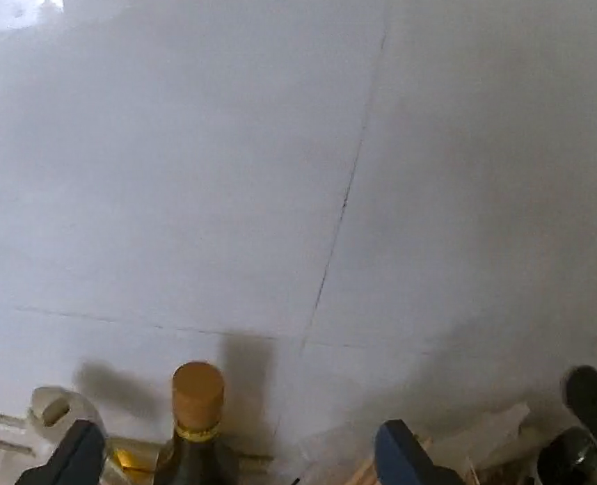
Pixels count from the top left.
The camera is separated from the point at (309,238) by 229 millimetres.
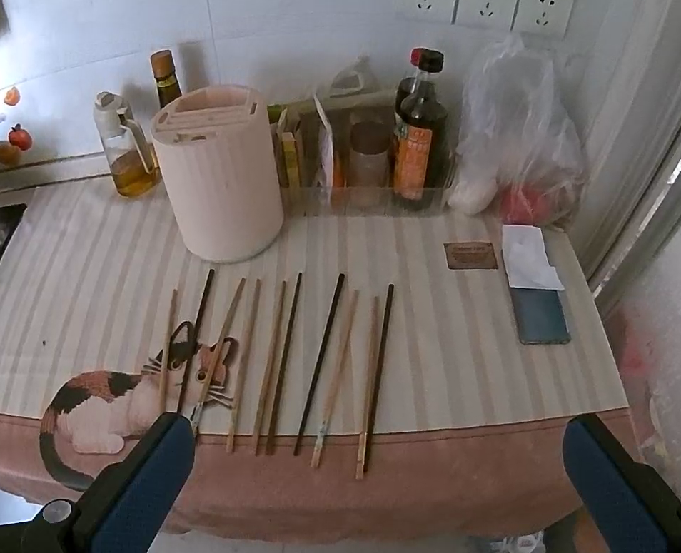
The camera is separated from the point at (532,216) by 602 millimetres.
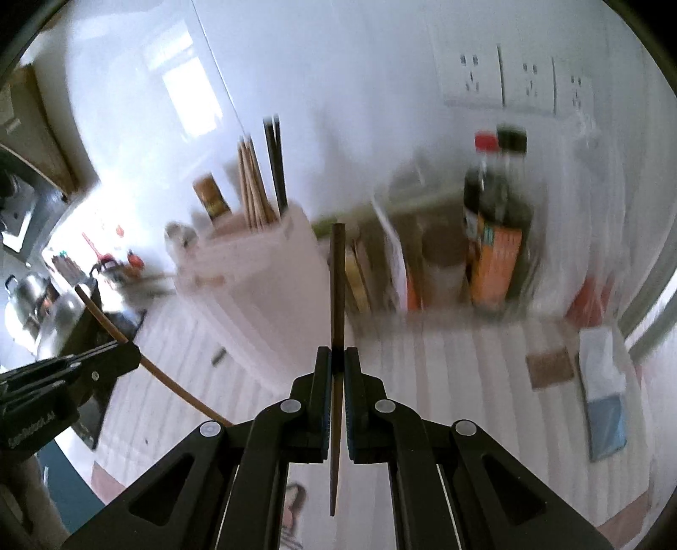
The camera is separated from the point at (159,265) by 541 millimetres.
